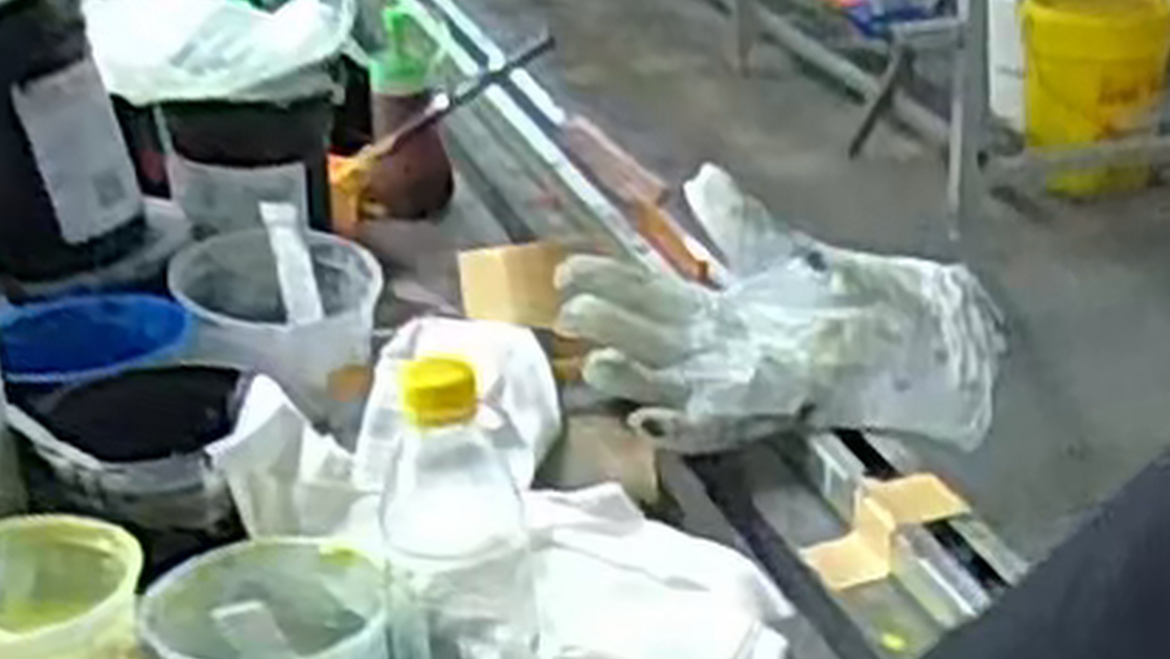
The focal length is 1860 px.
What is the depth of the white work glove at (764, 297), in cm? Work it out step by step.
Opposite edges: (554, 319), (997, 317)
Actual span ≈ 26.8 cm
Span in the image = √((997 − 554)² + (319 − 317)²) = 443 px
Distance = focal length × actual span ÷ span in the image = 1860 × 26.8 ÷ 443 = 112.5 cm
